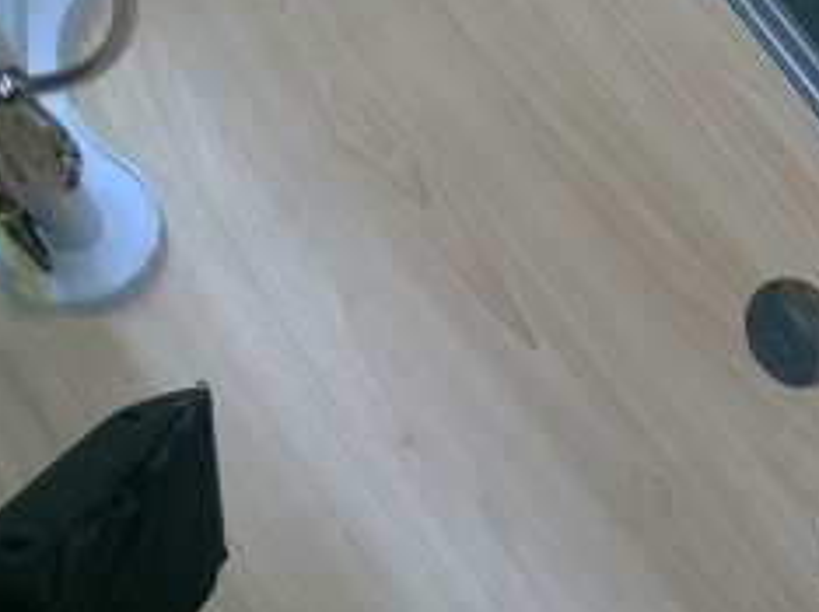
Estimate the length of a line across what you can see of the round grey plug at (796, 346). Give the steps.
Actual size ≈ 4.8 cm
Edges: (796, 281), (796, 386)
Size in the image = 386 - 281 = 105 px
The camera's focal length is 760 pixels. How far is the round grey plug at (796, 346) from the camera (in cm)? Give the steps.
Depth = focal length × actual size / size in the image = 760 × 4.8 / 105 = 34.7 cm
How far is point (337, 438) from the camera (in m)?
0.273
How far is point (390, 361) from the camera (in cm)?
28.4
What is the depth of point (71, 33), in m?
0.278
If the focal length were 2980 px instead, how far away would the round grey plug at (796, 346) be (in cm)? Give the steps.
Depth = focal length × actual size / size in the image = 2980 × 4.8 / 105 = 136.2 cm
